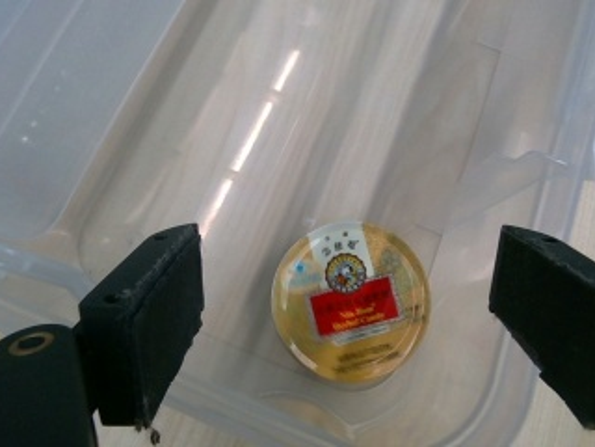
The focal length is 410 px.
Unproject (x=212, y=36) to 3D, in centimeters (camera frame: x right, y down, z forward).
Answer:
(-5.0, -11.2, 24.3)

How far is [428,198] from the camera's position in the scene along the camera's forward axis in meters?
0.22

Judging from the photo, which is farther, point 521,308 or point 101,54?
point 101,54

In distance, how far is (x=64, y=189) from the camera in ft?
0.72

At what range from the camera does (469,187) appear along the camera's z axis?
21.9cm

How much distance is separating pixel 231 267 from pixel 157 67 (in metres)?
0.13

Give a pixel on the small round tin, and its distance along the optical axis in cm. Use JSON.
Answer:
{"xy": [350, 300], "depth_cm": 17.6}

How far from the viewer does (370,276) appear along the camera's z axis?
178 millimetres

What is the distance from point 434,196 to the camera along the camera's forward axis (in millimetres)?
217

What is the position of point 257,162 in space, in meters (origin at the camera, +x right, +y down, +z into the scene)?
(-0.022, -0.033, 0.223)

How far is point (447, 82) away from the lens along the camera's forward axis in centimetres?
23.5

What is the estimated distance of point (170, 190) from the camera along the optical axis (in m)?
0.22

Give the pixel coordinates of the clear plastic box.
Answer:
(86, 103)

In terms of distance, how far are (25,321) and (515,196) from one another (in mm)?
263

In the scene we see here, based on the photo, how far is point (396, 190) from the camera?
218 millimetres

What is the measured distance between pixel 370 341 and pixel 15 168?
207 mm

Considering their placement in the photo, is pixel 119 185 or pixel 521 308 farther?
pixel 119 185

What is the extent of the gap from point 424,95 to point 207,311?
171mm

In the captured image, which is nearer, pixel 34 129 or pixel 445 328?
pixel 445 328
